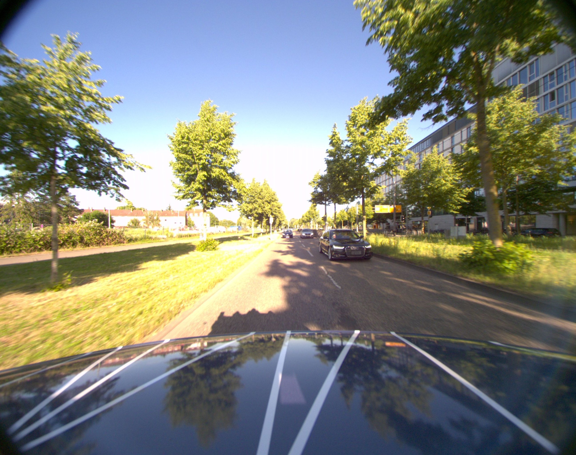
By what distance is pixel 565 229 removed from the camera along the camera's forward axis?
32.7 meters

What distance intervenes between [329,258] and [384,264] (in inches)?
96.9

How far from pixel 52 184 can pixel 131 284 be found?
3.42 meters

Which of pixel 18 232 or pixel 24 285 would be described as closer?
pixel 24 285

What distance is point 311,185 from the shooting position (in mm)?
24539

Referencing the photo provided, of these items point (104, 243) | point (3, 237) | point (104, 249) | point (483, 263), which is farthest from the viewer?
point (104, 243)

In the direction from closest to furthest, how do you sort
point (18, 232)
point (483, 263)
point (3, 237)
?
point (483, 263)
point (3, 237)
point (18, 232)

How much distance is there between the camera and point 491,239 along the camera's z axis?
17.7 ft

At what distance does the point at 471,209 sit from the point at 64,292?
157 feet

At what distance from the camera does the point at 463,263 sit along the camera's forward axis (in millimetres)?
5817

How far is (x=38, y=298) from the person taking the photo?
5217 millimetres

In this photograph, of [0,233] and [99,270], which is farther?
[0,233]

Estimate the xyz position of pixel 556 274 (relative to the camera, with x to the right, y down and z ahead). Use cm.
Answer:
(650, 108, 493)

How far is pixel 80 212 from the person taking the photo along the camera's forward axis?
2859 inches

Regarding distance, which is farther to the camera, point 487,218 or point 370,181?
point 370,181

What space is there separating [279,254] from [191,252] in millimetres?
7136

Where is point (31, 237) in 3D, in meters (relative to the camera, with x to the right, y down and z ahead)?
(-16.51, 0.52, 12.98)

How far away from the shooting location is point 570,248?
1078 cm

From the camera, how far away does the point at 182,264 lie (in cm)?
1017

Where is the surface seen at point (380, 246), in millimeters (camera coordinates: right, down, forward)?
(5132, 949, 11382)

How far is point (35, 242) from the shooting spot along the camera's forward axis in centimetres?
1315

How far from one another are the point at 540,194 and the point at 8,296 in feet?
134

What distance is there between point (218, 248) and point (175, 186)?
5.96 m
